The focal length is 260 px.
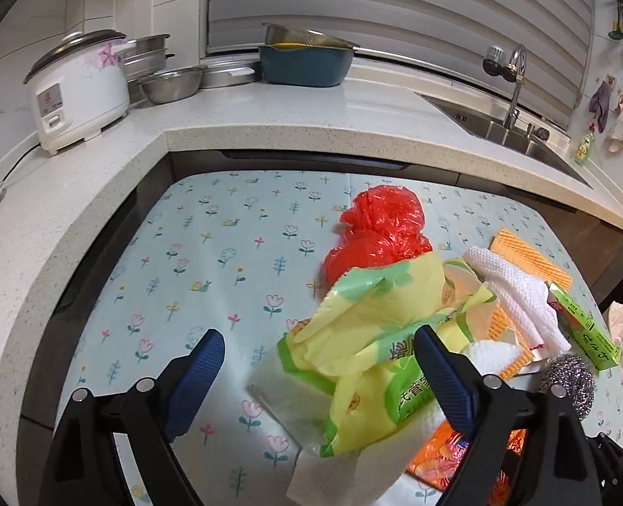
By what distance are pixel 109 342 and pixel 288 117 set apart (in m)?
0.380

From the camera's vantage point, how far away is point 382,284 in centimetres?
12.0

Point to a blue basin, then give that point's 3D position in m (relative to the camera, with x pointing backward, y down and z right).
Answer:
(306,65), at (-0.517, -0.449, -0.015)

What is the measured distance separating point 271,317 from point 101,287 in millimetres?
200

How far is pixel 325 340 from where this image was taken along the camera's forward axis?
0.114m

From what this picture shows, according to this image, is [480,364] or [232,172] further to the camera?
[232,172]

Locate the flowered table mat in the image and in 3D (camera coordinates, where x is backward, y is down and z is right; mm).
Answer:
(197, 251), at (-265, -1, -123)

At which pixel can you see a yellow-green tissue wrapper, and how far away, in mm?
(372, 324), 119 mm

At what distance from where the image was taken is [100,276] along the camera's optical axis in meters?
0.224

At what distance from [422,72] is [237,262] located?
91.5 centimetres

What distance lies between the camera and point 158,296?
0.726 ft

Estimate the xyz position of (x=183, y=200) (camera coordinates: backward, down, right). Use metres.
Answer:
(-0.332, -0.072, -0.177)

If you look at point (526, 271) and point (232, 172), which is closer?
point (526, 271)

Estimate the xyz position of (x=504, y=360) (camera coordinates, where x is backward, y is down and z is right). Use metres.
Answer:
(-0.125, 0.068, 0.123)

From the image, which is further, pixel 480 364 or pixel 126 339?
pixel 126 339

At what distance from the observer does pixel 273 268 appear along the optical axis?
25.2 cm

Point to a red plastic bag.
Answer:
(379,230)

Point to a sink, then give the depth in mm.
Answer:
[501,127], 699 mm

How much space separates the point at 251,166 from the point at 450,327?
359 mm

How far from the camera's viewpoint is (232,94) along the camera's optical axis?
49.3 cm

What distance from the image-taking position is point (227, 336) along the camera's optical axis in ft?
0.654

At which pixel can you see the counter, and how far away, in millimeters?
(274, 110), 397 millimeters

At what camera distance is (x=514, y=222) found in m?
0.338
